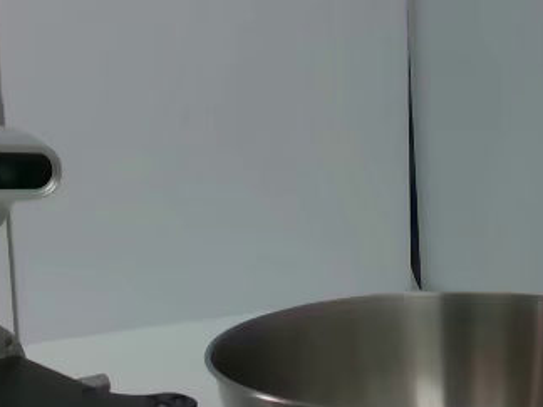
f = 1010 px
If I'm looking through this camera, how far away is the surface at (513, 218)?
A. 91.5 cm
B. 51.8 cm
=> A.
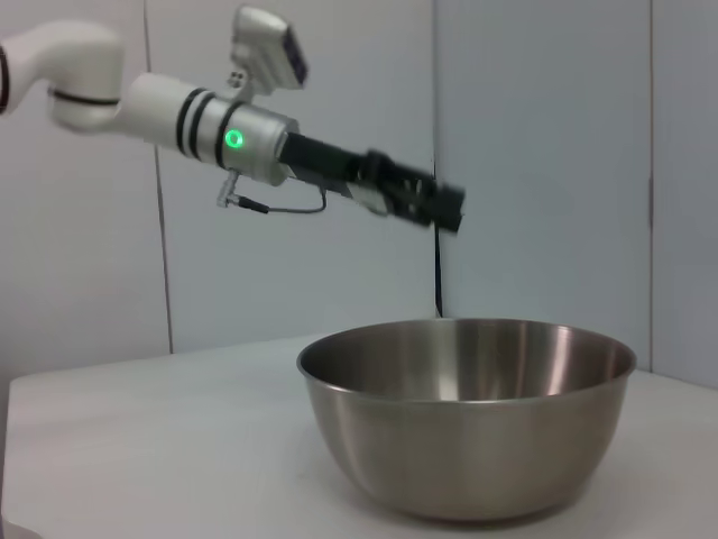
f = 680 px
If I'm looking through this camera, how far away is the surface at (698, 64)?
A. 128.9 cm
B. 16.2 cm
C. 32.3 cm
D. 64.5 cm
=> D.
